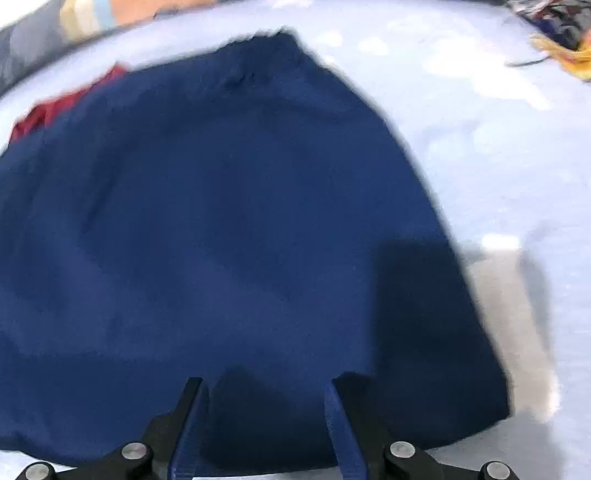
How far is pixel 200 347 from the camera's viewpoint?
12.8 cm

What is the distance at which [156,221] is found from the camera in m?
0.16

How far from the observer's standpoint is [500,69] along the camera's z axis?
0.29 m

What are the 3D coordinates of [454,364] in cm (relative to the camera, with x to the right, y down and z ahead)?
(6.7, 4.8, 12.2)

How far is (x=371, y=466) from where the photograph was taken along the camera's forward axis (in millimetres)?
63

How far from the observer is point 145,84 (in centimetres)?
24.4

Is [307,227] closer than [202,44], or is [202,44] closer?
[307,227]

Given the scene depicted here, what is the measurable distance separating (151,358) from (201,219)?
0.07 m

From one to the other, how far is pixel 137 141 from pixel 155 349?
0.14m

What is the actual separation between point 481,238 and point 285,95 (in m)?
0.16

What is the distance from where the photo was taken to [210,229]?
15.2cm

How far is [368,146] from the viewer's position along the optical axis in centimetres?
19.3

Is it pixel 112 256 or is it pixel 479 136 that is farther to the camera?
pixel 479 136

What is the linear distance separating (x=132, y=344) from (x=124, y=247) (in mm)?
48

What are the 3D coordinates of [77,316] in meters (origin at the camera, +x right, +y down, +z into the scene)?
(-0.106, 0.034, 0.136)

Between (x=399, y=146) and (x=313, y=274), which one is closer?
(x=313, y=274)

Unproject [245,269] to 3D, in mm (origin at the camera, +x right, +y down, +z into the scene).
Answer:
(-21, 13, 142)

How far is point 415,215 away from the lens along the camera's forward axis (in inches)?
6.53

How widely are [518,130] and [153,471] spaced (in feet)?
1.04

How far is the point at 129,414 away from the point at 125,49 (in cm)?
49.4

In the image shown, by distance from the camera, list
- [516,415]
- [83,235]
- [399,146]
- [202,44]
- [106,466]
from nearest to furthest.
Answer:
[106,466] → [516,415] → [83,235] → [399,146] → [202,44]

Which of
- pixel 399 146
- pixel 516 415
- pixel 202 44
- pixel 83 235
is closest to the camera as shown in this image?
pixel 516 415

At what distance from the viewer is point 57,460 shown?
108 mm
